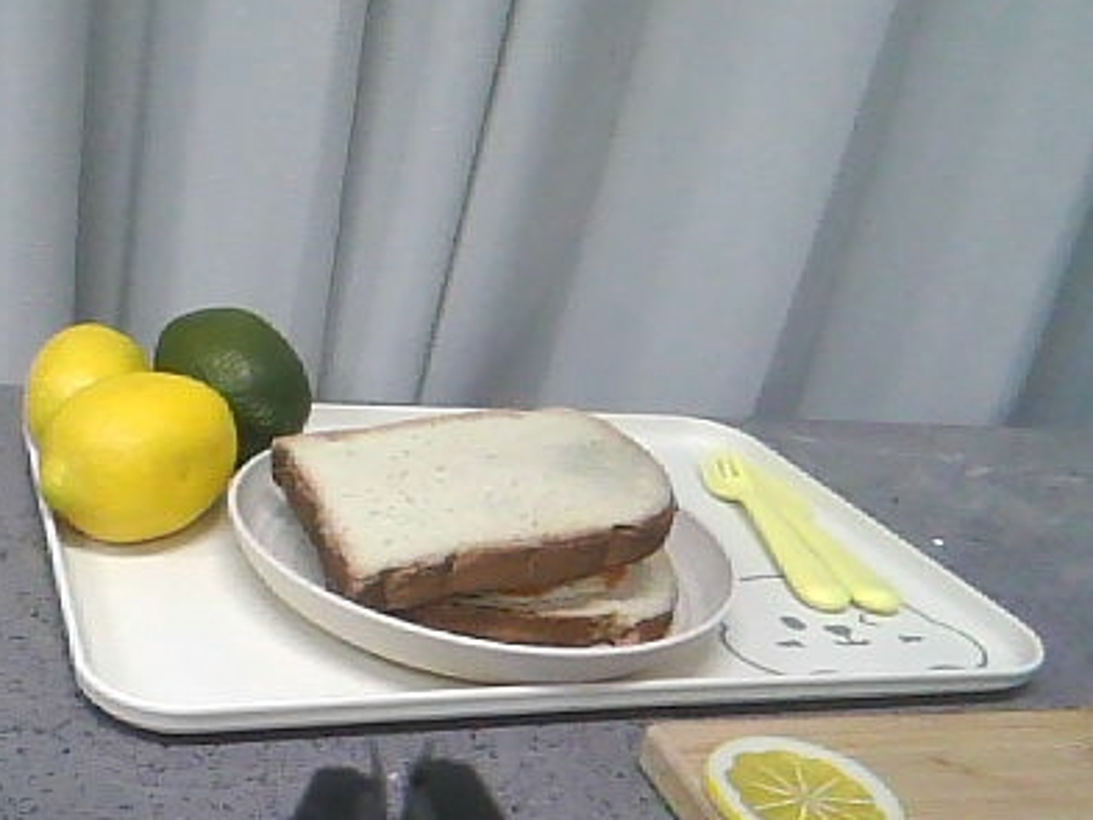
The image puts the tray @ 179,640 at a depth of 0.469 meters.
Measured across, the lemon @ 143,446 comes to 0.074 meters.
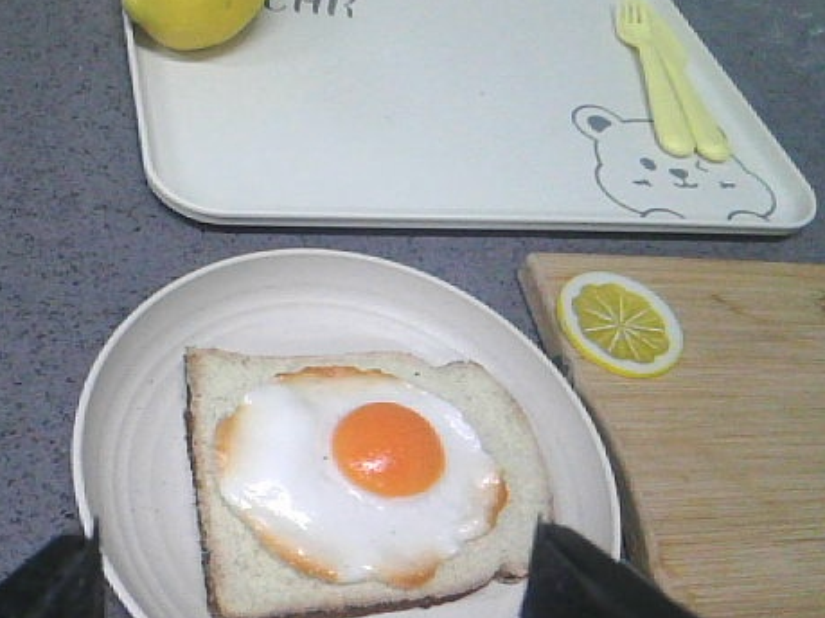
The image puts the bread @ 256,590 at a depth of 0.287 meters.
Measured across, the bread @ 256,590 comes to 0.133 meters.
